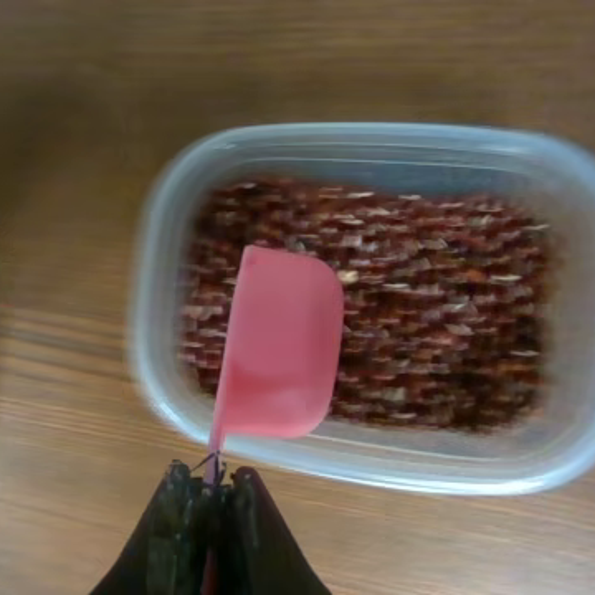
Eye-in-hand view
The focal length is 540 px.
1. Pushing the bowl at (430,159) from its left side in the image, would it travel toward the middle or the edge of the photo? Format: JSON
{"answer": "the edge"}
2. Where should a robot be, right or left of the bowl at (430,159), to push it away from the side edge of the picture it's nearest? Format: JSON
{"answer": "right"}
